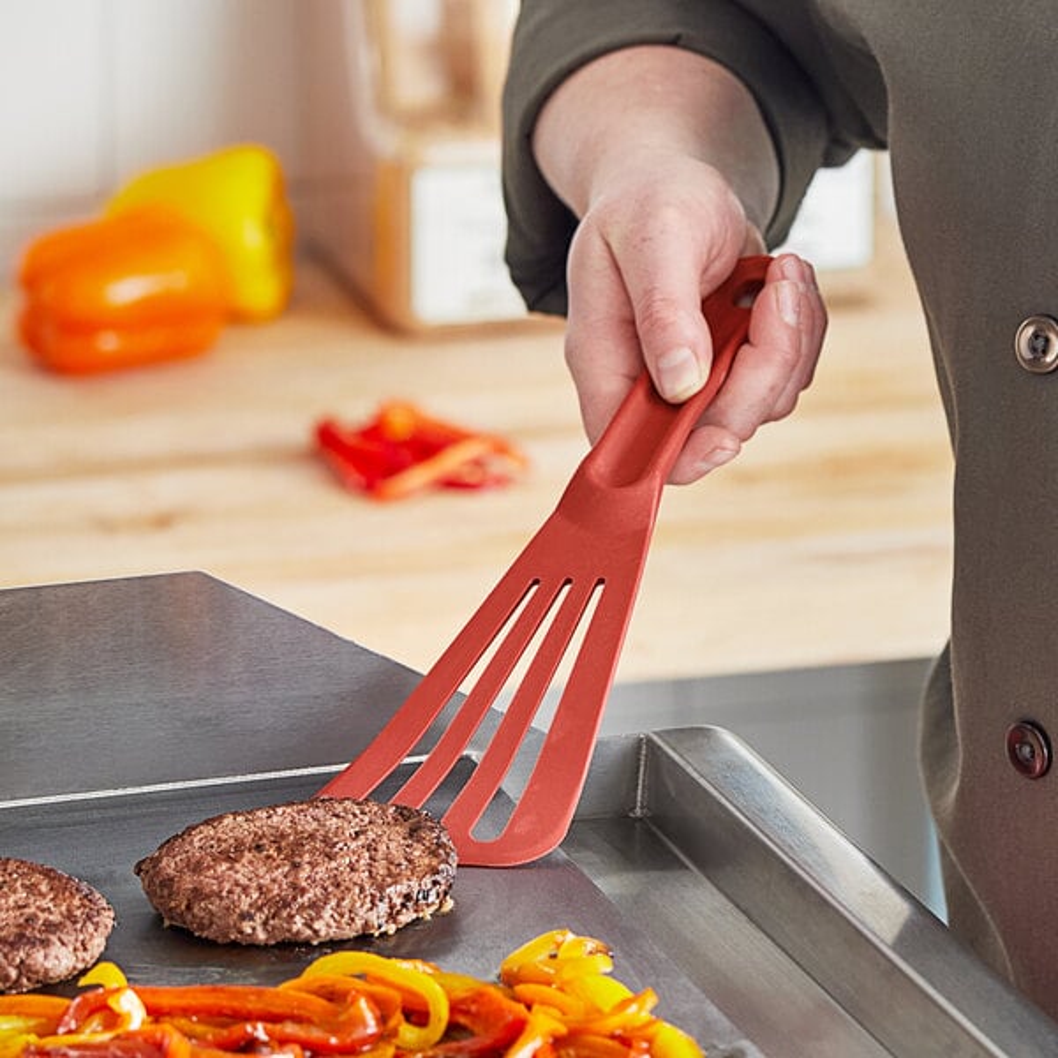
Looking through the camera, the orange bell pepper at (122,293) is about 5.8 ft away.
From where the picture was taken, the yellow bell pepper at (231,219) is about 6.1 ft away.
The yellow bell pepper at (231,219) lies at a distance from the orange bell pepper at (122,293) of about 0.4 ft.
